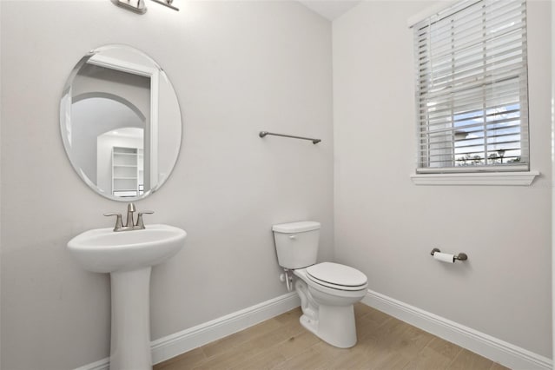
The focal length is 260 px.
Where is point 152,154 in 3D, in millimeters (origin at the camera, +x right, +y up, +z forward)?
(-729, 179, 1510)

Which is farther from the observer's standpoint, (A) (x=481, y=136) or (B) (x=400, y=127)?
(B) (x=400, y=127)

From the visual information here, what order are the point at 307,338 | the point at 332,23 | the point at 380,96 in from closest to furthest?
the point at 307,338
the point at 380,96
the point at 332,23

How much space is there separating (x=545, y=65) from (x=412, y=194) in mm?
946

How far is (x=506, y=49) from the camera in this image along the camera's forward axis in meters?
1.45

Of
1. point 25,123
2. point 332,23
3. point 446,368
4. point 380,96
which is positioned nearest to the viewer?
point 25,123

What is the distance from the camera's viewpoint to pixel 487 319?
151cm

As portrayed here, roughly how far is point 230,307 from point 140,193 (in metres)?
0.98

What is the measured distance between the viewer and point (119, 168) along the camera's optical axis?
55.4 inches

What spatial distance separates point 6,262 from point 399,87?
247 cm

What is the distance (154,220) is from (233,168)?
23.5 inches

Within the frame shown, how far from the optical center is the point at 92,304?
1.33 metres

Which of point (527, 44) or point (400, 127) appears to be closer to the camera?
point (527, 44)

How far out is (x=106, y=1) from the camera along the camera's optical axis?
53.4 inches

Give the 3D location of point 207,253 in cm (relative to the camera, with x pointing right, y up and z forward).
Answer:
(-46, -44, 169)

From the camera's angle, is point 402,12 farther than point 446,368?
Yes

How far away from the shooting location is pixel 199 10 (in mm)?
1655

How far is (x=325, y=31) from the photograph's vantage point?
2.37 m

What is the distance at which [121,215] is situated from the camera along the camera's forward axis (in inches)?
53.1

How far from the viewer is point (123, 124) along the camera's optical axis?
145 centimetres

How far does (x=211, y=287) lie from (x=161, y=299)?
0.31 m

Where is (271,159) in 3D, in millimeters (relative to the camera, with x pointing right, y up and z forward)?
(-47, 197, 1992)

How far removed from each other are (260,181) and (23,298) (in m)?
1.38
